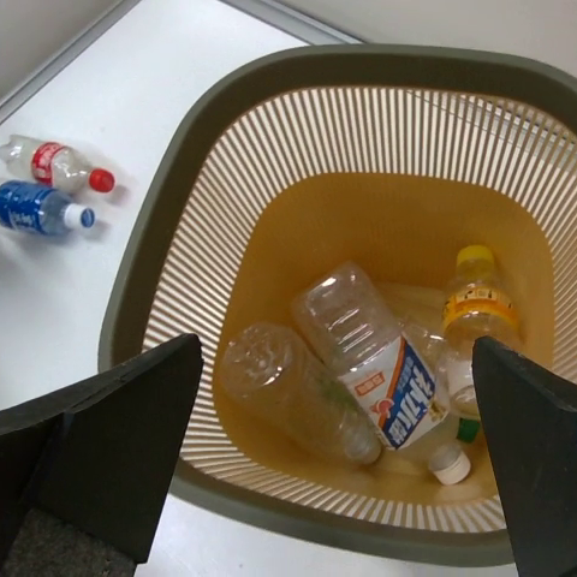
Should I tell a person facing the camera to turn to their left from the bottle at (340, 315) to find the small white cap at (451, 463)? -> Yes.
Lit by the same flash from equal distance, which of the bottle at (340, 315) or the small white cap at (451, 463) would block more of the light? -> The bottle.
If a lid made to fit the bottle at (340, 315) were put over the small white cap at (451, 463), would it be too small? -> No.
Would a robot be mistaken if it reported that the bottle at (340, 315) appears left of the small white cap at (451, 463) in the camera image? -> No.
